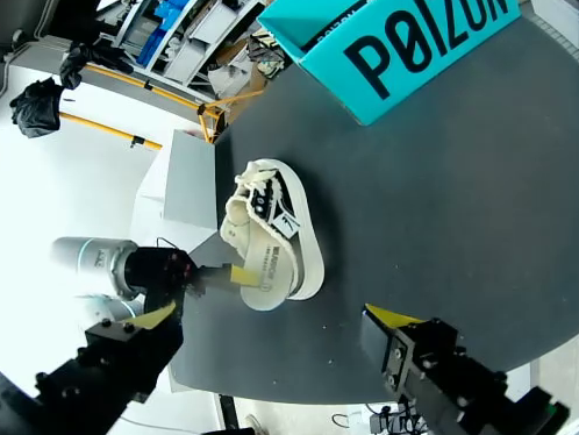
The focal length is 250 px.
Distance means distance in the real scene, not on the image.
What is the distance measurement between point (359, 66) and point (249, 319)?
438 mm

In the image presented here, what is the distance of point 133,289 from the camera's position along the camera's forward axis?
11.51 inches

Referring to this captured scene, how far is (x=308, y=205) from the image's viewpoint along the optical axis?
0.387 meters

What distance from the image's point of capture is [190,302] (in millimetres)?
594

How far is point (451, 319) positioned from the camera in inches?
8.07

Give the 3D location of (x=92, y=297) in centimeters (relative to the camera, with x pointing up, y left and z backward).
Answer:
(-12.9, 32.0, -28.8)

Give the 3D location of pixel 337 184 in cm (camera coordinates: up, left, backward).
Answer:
(4.9, -7.2, -35.7)

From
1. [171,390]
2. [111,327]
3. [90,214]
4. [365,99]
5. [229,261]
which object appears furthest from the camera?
[90,214]

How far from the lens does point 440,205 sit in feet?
0.805

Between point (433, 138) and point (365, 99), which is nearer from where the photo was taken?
point (433, 138)

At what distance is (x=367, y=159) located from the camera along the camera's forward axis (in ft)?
1.078

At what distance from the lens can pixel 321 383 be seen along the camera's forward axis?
0.288 meters

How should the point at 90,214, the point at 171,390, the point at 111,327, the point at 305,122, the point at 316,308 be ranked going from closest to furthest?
the point at 111,327 → the point at 316,308 → the point at 305,122 → the point at 171,390 → the point at 90,214

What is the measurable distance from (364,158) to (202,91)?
98.86 inches

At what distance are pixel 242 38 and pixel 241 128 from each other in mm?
2026

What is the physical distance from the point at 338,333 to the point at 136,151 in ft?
7.079

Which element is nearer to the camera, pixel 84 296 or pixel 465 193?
pixel 465 193

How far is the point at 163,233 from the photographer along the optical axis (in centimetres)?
52.1

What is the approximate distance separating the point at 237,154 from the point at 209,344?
18.38 inches

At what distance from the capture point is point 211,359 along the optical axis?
1.574 feet

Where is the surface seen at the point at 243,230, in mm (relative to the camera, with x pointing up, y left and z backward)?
(-18, 64, -338)

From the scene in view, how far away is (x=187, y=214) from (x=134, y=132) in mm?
2106

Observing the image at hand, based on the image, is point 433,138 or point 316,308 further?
point 316,308
